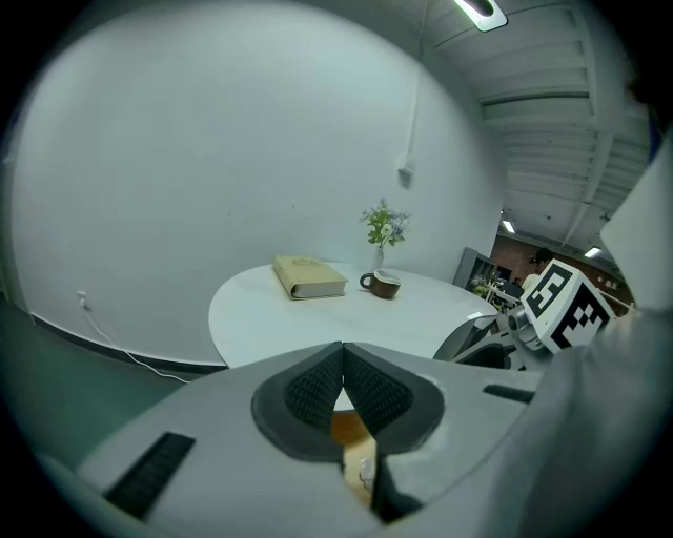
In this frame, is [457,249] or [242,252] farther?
[457,249]

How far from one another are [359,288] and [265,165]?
0.576m

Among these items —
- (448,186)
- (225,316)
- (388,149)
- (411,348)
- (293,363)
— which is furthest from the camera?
(448,186)

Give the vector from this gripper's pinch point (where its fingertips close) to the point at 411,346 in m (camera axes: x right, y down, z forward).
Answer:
(0.138, 0.107, 0.176)

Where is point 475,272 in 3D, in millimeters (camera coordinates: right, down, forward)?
(1386, 55, 1323)

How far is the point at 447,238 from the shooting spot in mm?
1093

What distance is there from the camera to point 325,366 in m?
0.078

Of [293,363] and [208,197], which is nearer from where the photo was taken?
[293,363]

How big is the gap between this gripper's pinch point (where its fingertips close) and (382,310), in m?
0.324

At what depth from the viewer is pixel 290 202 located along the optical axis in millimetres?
598

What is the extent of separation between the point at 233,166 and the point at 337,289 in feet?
1.910

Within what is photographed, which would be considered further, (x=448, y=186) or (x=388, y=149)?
(x=448, y=186)

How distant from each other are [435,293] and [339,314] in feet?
1.717

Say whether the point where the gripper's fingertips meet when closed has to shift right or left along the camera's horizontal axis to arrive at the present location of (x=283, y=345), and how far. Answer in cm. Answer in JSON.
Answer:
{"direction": "left", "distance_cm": 9.6}

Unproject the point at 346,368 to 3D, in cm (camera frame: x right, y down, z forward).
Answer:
(0.5, 6.7, 9.4)

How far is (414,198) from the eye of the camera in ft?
2.755

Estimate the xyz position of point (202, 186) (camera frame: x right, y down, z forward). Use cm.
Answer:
(-50.9, -30.1, 44.2)

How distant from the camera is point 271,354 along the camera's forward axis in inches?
8.05

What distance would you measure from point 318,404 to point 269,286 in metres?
0.373

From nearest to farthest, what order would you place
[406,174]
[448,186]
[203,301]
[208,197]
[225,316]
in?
[225,316]
[208,197]
[203,301]
[406,174]
[448,186]

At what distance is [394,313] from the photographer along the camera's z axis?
0.405 metres

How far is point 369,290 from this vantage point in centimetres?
51.9

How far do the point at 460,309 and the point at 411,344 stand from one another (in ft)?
1.278

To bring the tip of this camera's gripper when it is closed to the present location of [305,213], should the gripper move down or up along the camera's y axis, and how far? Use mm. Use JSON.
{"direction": "up", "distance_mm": 278}

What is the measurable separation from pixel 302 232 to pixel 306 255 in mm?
105

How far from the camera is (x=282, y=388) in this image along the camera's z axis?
0.050 metres

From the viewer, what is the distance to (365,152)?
25.21 inches
